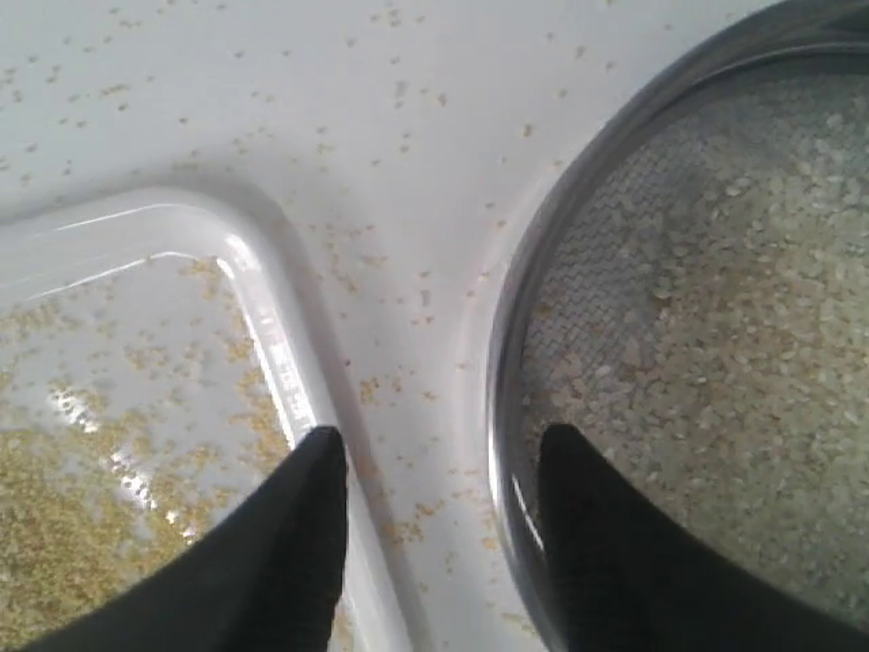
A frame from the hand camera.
Which image half, right or left, should the arm drop a lid in so it shares a side with the white tray located at (x=143, y=329)? -> left
If this photo were printed as a transparency, would the sieve appear on the right or left when viewed face-up? -> right
